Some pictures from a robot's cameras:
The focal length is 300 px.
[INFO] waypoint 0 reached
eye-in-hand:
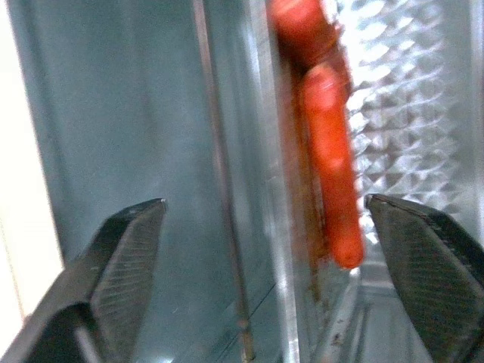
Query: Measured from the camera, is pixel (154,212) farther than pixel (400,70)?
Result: No.
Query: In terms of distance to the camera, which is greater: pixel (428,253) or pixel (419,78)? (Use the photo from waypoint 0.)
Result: pixel (419,78)
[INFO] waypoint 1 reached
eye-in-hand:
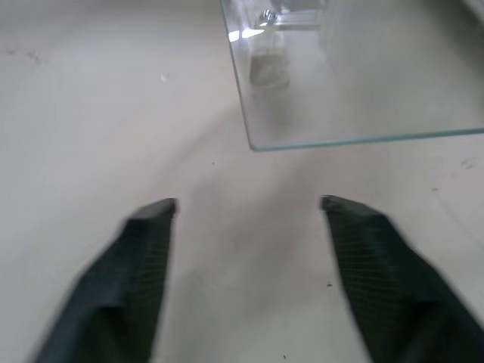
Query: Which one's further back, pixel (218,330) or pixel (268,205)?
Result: pixel (268,205)
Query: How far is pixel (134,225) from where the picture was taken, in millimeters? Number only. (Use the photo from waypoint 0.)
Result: 75
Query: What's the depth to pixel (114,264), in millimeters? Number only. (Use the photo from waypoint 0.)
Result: 64
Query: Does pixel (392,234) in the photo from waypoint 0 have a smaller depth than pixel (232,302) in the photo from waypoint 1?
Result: Yes.
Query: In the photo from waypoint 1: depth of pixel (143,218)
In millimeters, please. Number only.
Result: 76
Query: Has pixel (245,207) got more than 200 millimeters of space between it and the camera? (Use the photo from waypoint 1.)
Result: No.
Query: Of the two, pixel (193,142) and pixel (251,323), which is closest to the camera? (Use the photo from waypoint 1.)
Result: pixel (251,323)
